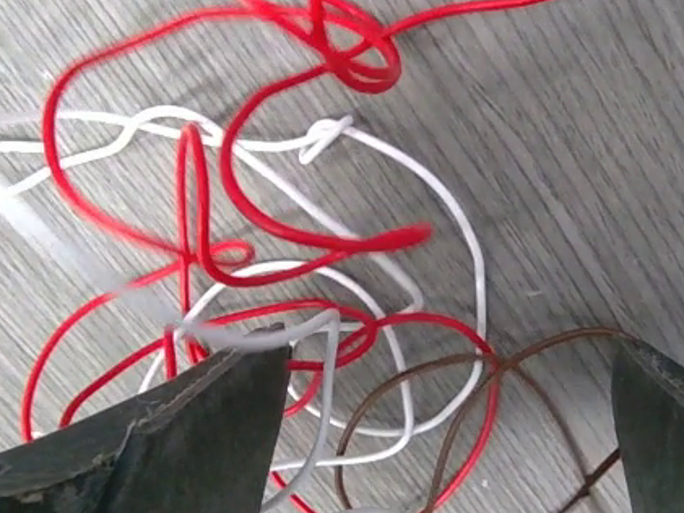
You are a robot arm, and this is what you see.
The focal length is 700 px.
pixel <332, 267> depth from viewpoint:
15.6 cm
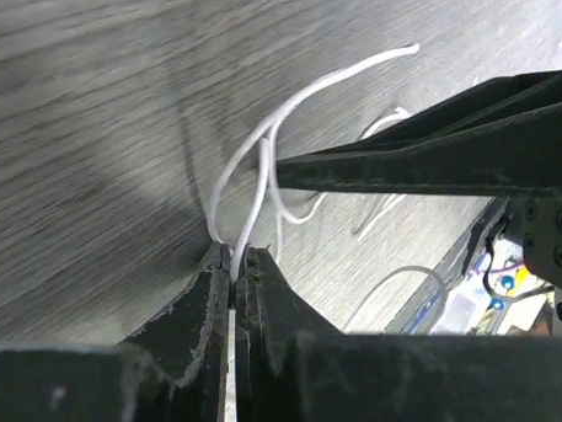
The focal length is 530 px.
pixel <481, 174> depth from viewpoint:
11.4 cm
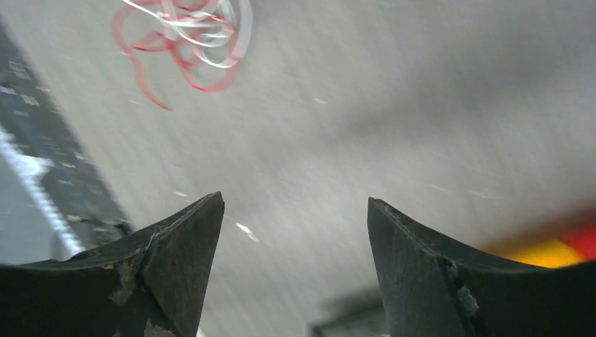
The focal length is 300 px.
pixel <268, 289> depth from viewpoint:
35.6 cm
